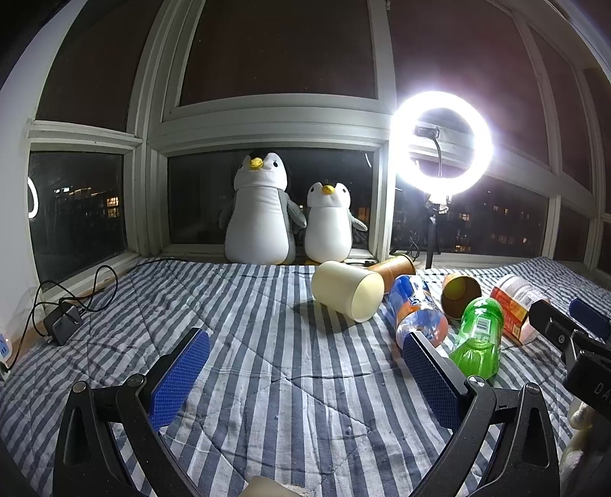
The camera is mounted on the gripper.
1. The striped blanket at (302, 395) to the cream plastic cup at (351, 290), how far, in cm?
That's roughly 15.5 centimetres.
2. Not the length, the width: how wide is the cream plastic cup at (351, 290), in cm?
Just about 7.1 centimetres.
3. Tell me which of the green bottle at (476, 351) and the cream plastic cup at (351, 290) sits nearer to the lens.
Should be the green bottle.
